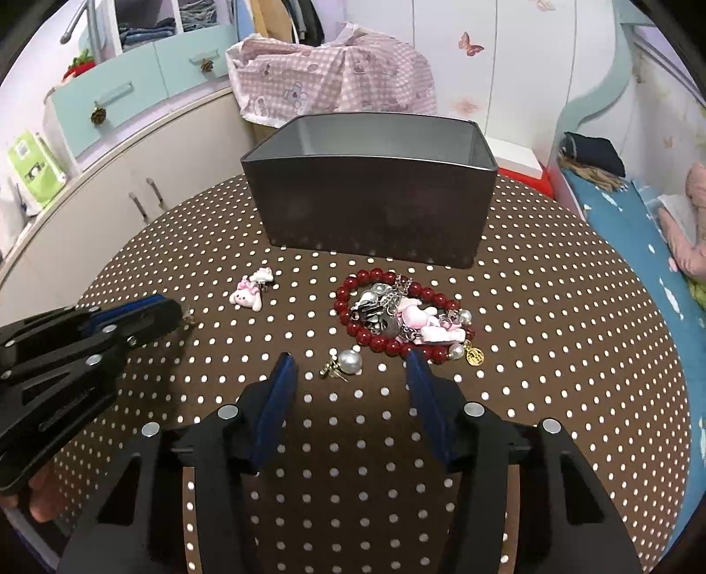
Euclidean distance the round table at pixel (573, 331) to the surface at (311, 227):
18.0 centimetres
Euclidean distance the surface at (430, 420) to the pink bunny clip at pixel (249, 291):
12.5 centimetres
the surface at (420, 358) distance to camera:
10.4 centimetres
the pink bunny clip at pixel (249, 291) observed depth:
15.8 centimetres
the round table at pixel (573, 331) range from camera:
12.4 centimetres
